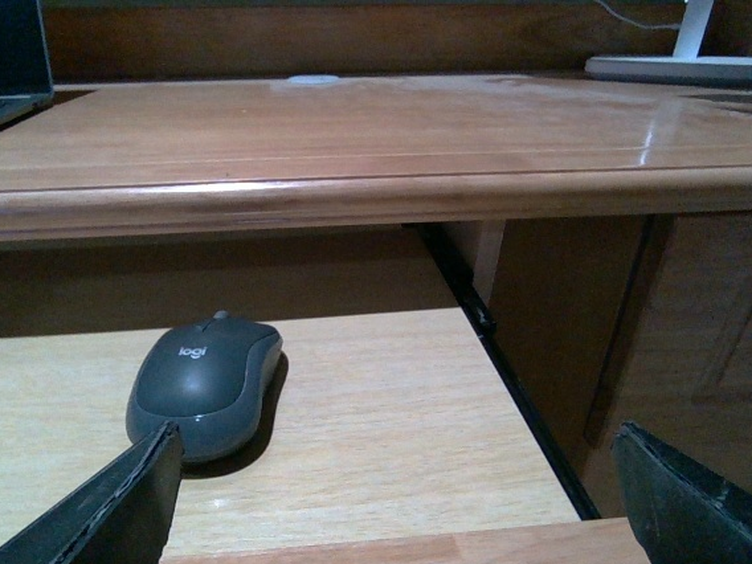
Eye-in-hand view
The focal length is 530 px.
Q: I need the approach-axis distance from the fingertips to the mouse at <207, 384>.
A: ~8.8 centimeters
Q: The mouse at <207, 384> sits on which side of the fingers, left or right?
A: Left
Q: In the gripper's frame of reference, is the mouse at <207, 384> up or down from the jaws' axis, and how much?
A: Down by 5.2 centimeters
